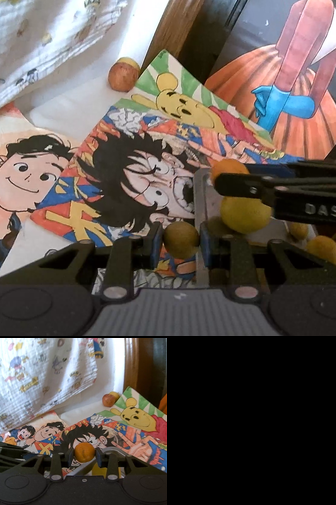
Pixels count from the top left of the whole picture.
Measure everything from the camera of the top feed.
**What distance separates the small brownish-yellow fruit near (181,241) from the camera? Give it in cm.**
12.6 cm.

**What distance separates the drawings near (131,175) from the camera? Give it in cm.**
25.7 cm.

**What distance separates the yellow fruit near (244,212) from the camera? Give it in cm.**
22.2 cm.

